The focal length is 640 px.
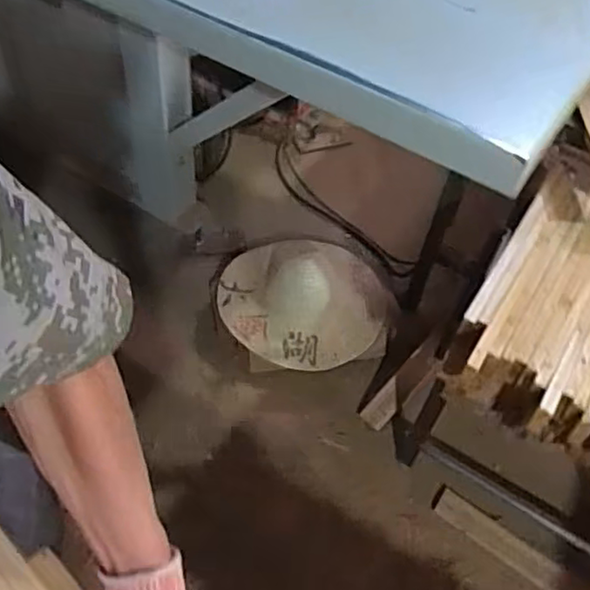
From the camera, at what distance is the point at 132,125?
158.5 centimetres

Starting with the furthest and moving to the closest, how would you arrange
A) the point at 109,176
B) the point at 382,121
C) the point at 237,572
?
1. the point at 109,176
2. the point at 237,572
3. the point at 382,121

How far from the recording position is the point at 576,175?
3.973ft

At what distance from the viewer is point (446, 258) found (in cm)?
157.6

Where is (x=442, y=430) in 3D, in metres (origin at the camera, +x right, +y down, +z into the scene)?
(0.339, 0.311, 1.490)

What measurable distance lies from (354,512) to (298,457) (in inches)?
6.70

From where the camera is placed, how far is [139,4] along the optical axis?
3.007ft

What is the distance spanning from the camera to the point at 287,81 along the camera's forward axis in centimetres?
84.3

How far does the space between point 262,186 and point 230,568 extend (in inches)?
44.83

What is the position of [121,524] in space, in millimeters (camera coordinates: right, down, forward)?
(-128, 169, 479)

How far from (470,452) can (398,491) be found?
0.200 m

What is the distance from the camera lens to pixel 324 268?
1.606 m

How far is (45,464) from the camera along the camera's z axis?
484mm

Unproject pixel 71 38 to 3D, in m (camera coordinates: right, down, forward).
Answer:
(-0.551, -0.630, 1.568)

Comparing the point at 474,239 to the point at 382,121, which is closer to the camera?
the point at 382,121

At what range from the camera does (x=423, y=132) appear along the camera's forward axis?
0.773 meters

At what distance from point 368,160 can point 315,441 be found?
3.264 feet

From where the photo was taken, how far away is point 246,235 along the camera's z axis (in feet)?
6.465

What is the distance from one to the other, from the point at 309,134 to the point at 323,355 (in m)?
0.930

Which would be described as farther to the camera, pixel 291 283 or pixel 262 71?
pixel 291 283

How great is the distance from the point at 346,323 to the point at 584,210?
0.620 meters

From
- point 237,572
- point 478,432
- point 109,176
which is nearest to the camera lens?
point 237,572

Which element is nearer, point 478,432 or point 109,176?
point 478,432
